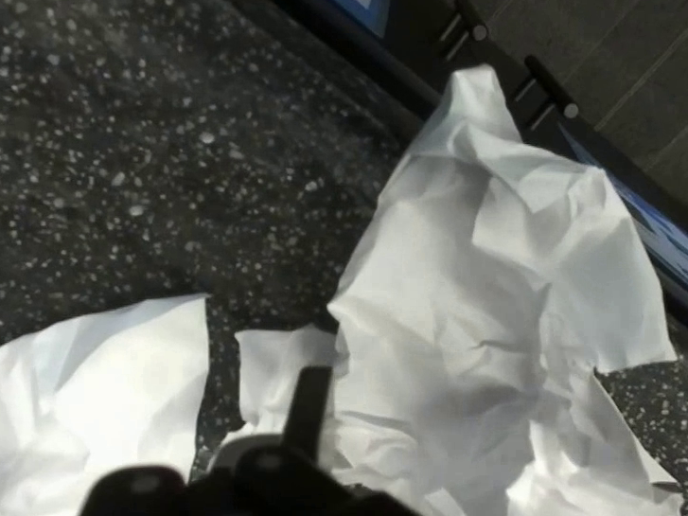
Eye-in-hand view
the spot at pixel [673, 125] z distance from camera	102.3 cm
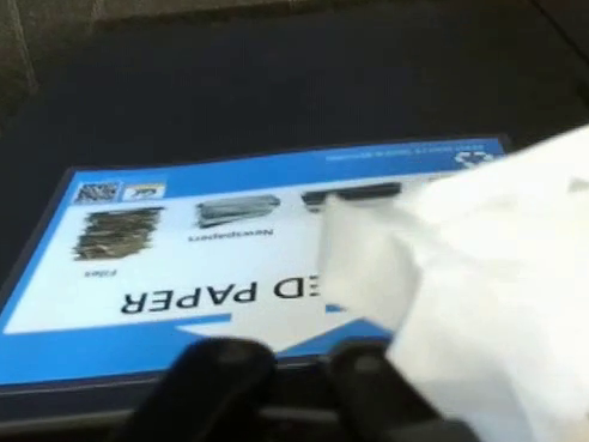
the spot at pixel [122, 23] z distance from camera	97.0 cm
